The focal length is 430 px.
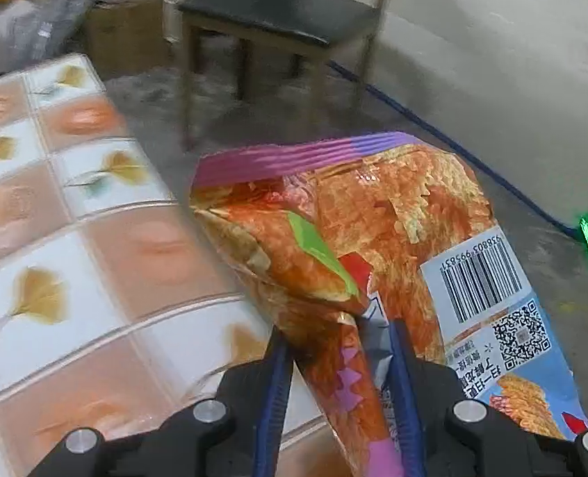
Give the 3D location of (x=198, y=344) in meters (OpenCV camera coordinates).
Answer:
(-0.053, 0.057, 0.223)

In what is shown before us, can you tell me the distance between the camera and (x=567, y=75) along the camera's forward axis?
88.6 centimetres

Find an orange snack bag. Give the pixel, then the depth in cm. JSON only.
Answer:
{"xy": [374, 231], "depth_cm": 13.6}

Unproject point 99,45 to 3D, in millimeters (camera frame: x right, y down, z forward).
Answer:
(-685, -651, 1254)

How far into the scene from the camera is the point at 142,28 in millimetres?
1315

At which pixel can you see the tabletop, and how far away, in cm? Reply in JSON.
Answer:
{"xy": [13, 273], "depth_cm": 23.5}

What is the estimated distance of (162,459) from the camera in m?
0.07

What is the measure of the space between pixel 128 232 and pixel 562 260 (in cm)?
107.9

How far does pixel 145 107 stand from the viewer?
1263 millimetres

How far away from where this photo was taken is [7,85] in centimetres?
40.3

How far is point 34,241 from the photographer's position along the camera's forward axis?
25.5 centimetres

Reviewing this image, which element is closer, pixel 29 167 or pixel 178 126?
pixel 29 167

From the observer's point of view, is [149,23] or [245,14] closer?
[245,14]

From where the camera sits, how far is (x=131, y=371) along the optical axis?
20.2 centimetres

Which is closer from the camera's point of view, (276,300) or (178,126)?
(276,300)

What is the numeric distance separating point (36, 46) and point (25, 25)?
0.28 meters

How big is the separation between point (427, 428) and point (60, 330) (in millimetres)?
210

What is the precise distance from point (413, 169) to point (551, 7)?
1.09m

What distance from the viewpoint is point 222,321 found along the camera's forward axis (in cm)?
24.3
